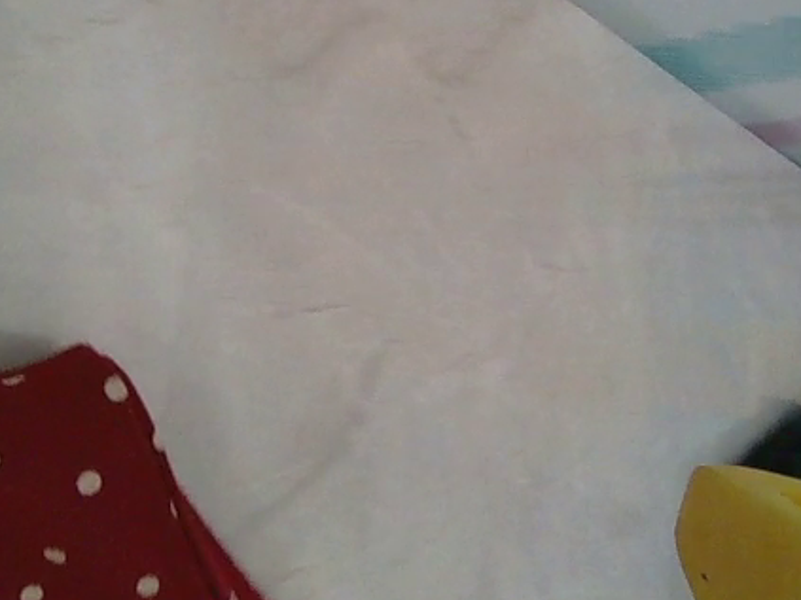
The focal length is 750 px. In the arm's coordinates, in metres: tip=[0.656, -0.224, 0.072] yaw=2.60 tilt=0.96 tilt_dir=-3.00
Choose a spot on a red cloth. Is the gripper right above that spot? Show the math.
Red cloth: pixel (80, 568)
Spot straight below the gripper: (171, 473)
Error right in the picture ≈ -0.012 m
Error up in the picture ≈ -0.012 m
Picture right, in the arm's axes = (cos(yaw), sin(yaw)) = (cos(2.60), sin(2.60)) = (-0.857, 0.516)
Picture up, in the arm's axes = (-sin(yaw), cos(yaw)) = (-0.516, -0.857)
Move = error right × picture right + error up × picture up = -0.012 × (-0.857, 0.516) + (-0.012) × (-0.516, -0.857) = (0.016, 0.004) m
Target = tip + move = (0.656, -0.224) + (0.016, 0.004) = (0.672, -0.220) m
Length of the move = √(0.016² + 0.004²) = 0.016 m
Lined up (within 0.02 m)? 0.016 < 0.02, so yes
